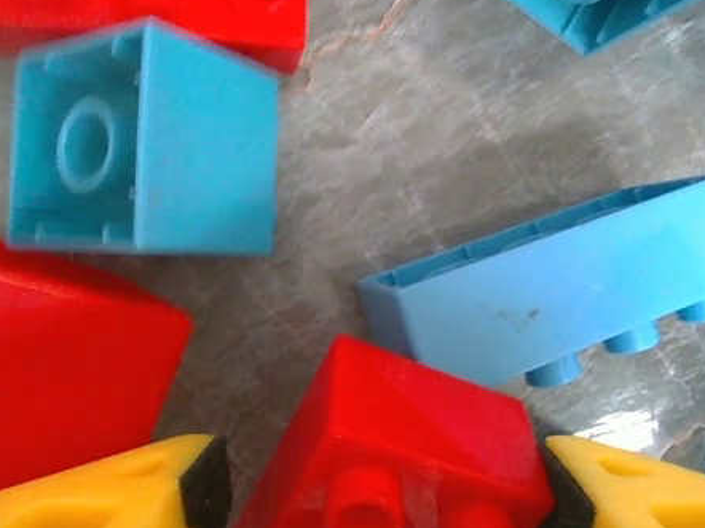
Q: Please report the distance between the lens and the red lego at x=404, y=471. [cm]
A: That's 7.8 cm.
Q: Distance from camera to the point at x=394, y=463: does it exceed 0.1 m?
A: no
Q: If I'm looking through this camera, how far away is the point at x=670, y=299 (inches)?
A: It's 4.0 in away.
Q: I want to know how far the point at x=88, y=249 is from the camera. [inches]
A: It's roughly 3.7 in from the lens.
